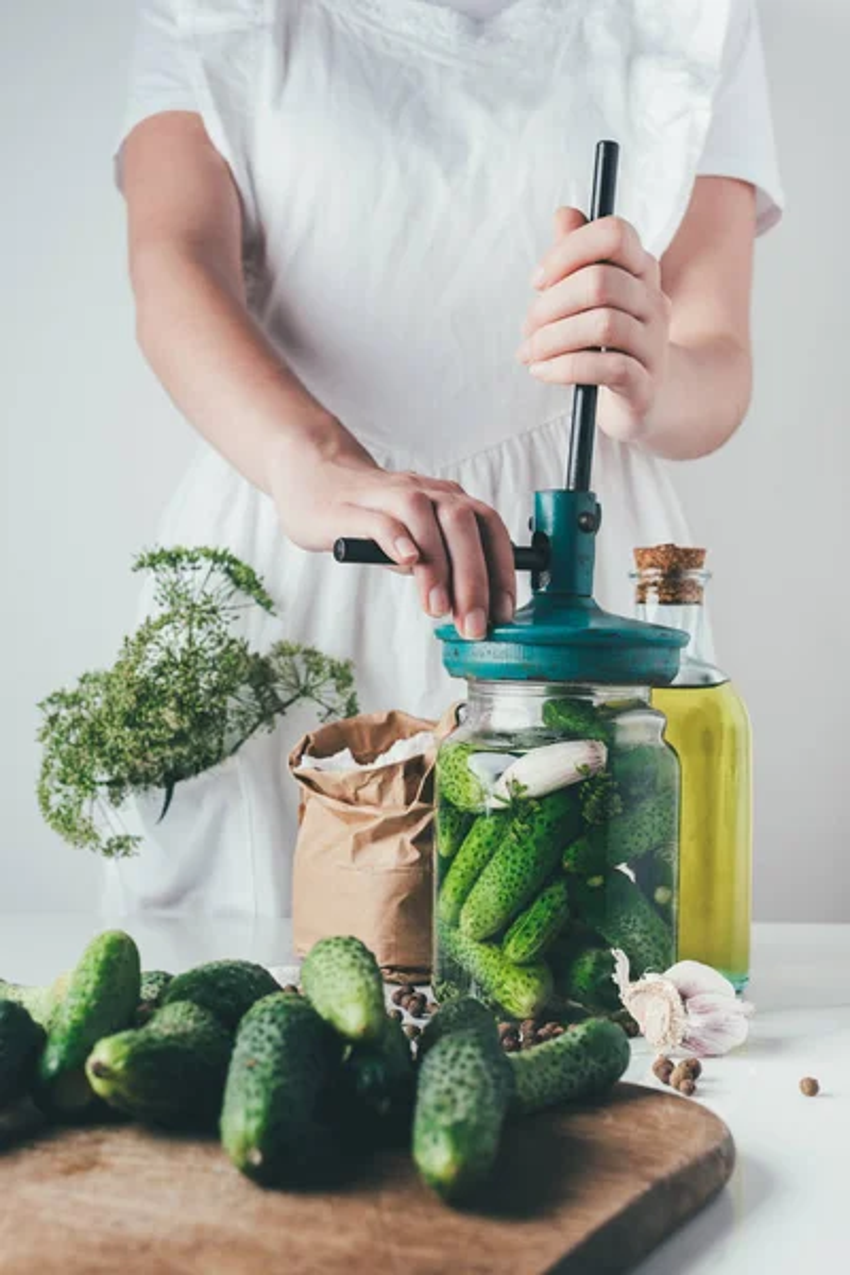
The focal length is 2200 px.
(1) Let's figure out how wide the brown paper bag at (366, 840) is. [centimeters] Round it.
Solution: 7 cm
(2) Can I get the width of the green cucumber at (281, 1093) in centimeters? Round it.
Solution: 4 cm
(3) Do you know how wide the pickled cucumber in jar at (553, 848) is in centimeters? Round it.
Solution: 11 cm
